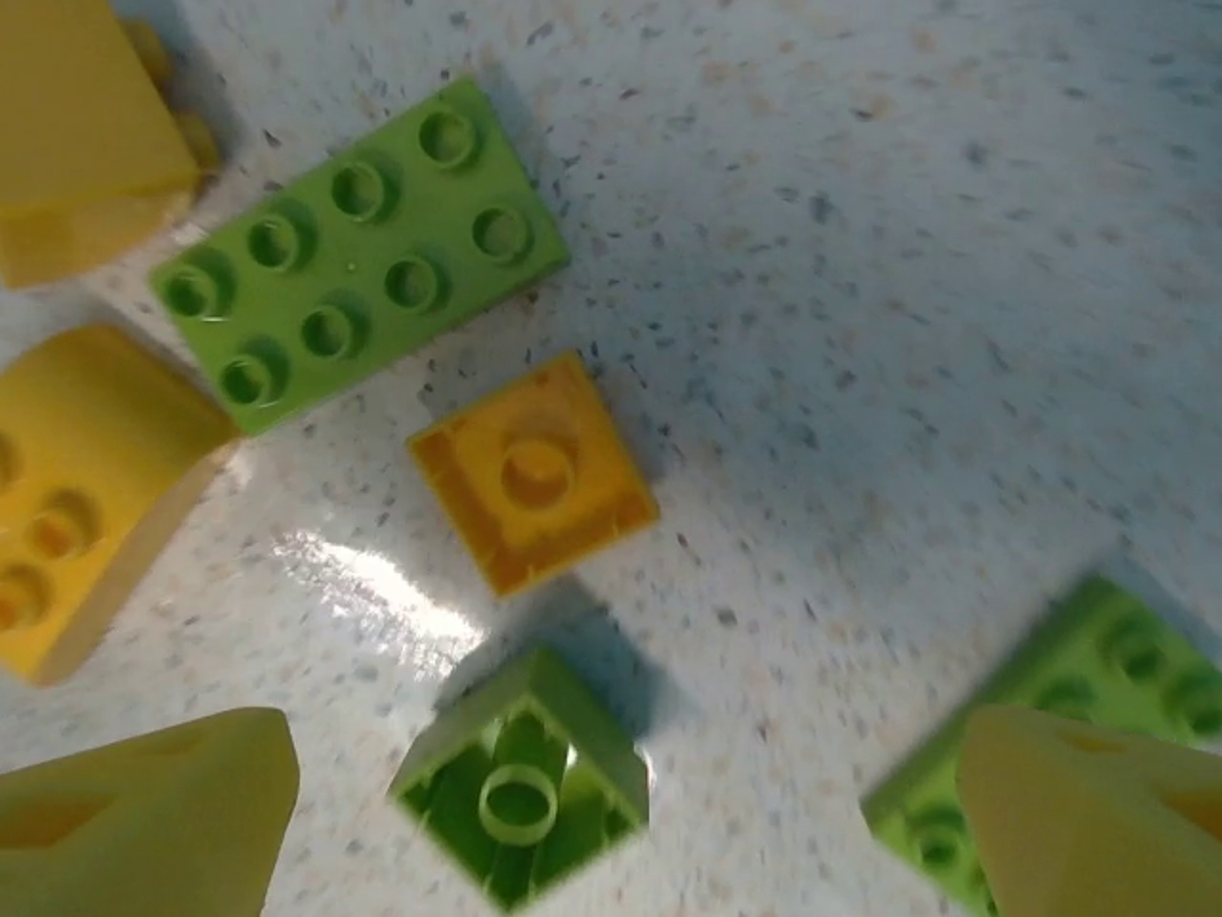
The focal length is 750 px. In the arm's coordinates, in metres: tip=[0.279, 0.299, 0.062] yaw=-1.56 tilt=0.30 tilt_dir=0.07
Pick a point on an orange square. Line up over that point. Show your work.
Orange square: pixel (535, 470)
Spot straight below the gripper: (628, 611)
Gap right in the picture ≈ -0.016 m
Gap up in the picture ≈ 0.028 m
Picture right, in the arm's axes = (cos(yaw), sin(yaw)) = (cos(-1.56), sin(-1.56)) = (0.011, -1.000)
Picture up, in the arm's axes = (-sin(yaw), cos(yaw)) = (1.000, 0.011)
Move = gap right × picture right + gap up × picture up = -0.016 × (0.011, -1.000) + 0.028 × (1.000, 0.011) = (0.028, 0.016) m
Target = tip + move = (0.279, 0.299) + (0.028, 0.016) = (0.307, 0.315) m
Length of the move = √(0.028² + 0.016²) = 0.032 m
Already lined up (within 0.02 m)? 0.032 ≥ 0.02, so no
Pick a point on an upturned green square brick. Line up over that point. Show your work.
Upturned green square brick: pixel (526, 793)
Spot straight below the gripper: (628, 611)
Gap right in the picture ≈ -0.018 m
Gap up in the picture ≈ -0.027 m
Picture right, in the arm's axes = (cos(yaw), sin(yaw)) = (cos(-1.56), sin(-1.56)) = (0.011, -1.000)
Picture up, in the arm's axes = (-sin(yaw), cos(yaw)) = (1.000, 0.011)
Move = gap right × picture right + gap up × picture up = -0.018 × (0.011, -1.000) + (-0.027) × (1.000, 0.011) = (-0.027, 0.018) m
Target = tip + move = (0.279, 0.299) + (-0.027, 0.018) = (0.252, 0.317) m
Length of the move = √((-0.027)² + 0.018²) = 0.032 m
Already lined up (within 0.02 m)? 0.032 ≥ 0.02, so no
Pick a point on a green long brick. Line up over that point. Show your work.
Green long brick: pixel (359, 249)
Spot straight below the gripper: (628, 611)
Gap right in the picture ≈ -0.042 m
Gap up in the picture ≈ 0.064 m
Picture right, in the arm's axes = (cos(yaw), sin(yaw)) = (cos(-1.56), sin(-1.56)) = (0.011, -1.000)
Picture up, in the arm's axes = (-sin(yaw), cos(yaw)) = (1.000, 0.011)
Move = gap right × picture right + gap up × picture up = -0.042 × (0.011, -1.000) + 0.064 × (1.000, 0.011) = (0.064, 0.043) m
Target = tip + move = (0.279, 0.299) + (0.064, 0.043) = (0.343, 0.342) m
Length of the move = √(0.064² + 0.043²) = 0.077 m
Already lined up (within 0.02 m)? 0.077 ≥ 0.02, so no
